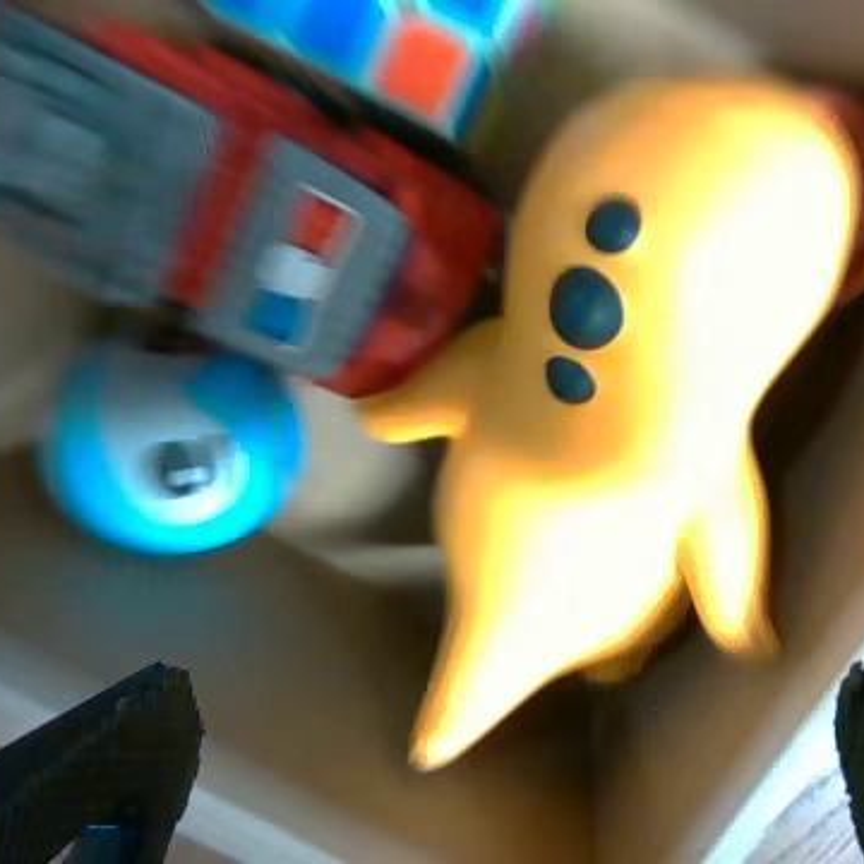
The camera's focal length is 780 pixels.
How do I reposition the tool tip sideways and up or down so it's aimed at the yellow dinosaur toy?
right: 0.015 m / up: 0.016 m
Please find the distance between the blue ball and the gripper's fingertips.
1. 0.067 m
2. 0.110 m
2
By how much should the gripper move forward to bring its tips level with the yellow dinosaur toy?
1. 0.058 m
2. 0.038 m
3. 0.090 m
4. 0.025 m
1
